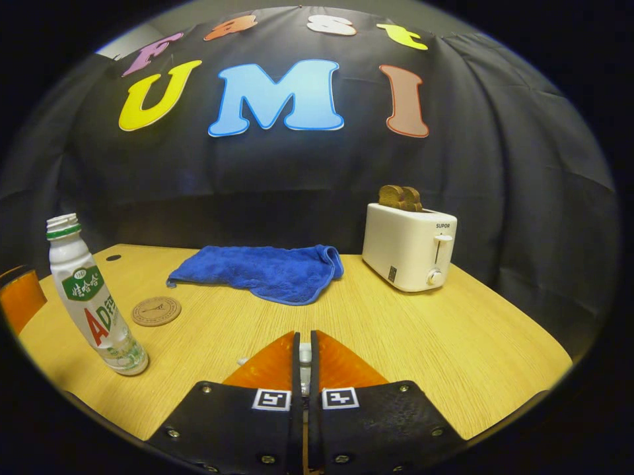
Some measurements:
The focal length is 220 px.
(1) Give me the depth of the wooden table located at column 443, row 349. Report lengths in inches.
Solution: 7.9 inches.
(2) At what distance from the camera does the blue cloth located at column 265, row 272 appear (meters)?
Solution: It's about 0.397 meters away.
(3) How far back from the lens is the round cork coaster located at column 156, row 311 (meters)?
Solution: 0.242 meters, roughly.
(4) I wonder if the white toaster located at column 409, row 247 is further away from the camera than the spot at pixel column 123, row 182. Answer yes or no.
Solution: No.
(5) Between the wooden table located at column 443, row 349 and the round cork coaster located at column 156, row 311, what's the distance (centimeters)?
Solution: The distance is about 42.3 centimeters.
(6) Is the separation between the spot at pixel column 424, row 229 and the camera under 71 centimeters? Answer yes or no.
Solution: Yes.
